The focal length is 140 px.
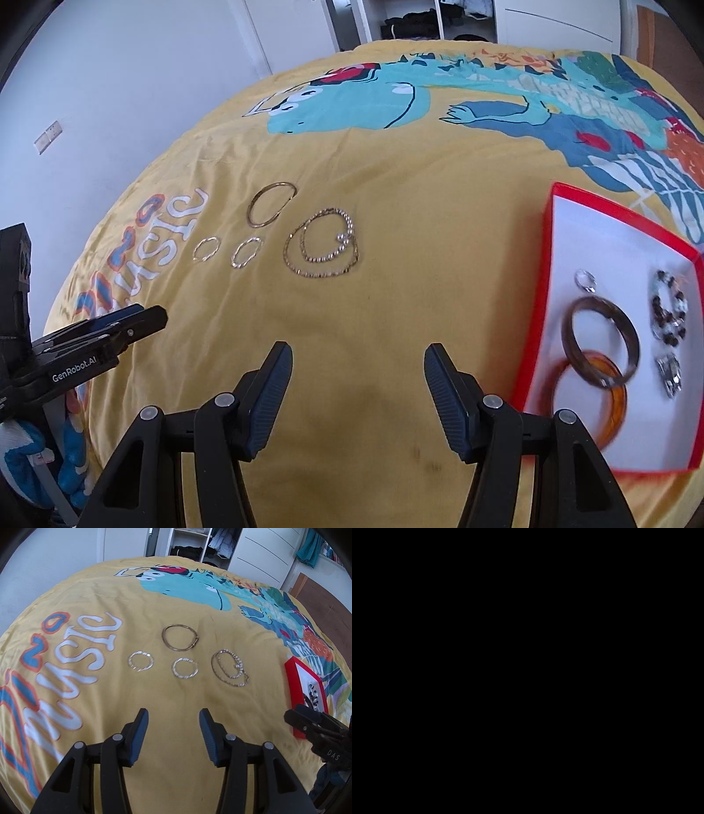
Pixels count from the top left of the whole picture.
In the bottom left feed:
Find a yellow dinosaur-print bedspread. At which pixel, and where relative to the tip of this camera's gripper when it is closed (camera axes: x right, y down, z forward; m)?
[154, 715], offset (-0.024, 0.012, 0.029)

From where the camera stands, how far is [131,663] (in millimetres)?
196

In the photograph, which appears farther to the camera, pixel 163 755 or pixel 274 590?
pixel 274 590

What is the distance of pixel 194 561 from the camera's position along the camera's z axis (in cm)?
74.0

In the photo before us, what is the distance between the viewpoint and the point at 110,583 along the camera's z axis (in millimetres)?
338

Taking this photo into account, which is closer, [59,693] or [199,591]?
[59,693]

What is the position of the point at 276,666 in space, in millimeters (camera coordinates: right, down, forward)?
(254, -25, 264)

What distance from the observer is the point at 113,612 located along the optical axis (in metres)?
0.250

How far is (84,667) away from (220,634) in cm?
26.8

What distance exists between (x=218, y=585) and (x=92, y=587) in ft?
1.685

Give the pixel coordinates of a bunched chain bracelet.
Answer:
[230, 668]

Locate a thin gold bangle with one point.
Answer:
(180, 637)

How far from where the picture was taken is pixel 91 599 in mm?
265

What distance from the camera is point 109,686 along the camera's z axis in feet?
0.544

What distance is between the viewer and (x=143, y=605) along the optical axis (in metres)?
0.286

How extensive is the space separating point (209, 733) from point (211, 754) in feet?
0.050

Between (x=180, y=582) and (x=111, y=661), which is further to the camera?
(x=180, y=582)

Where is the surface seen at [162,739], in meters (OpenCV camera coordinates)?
(-0.014, 0.073, 0.144)

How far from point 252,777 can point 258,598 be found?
801mm

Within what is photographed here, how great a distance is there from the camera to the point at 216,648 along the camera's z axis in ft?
0.810
